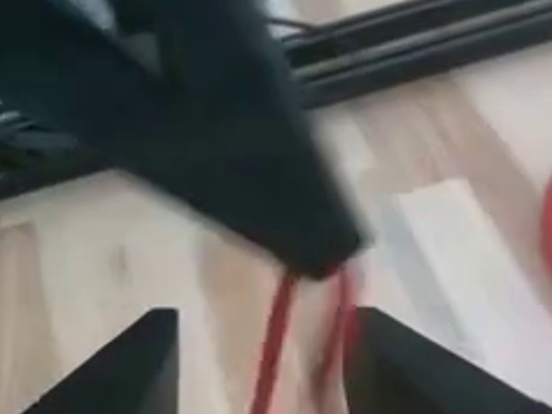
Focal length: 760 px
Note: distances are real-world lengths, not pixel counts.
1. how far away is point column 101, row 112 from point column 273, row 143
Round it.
~2 cm
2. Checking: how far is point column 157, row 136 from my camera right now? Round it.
10 cm.
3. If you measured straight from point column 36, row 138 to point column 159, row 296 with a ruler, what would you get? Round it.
Somewhere around 17 cm.
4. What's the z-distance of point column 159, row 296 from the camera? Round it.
It's about 46 cm away.
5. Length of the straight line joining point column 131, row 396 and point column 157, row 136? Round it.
Roughly 4 cm.
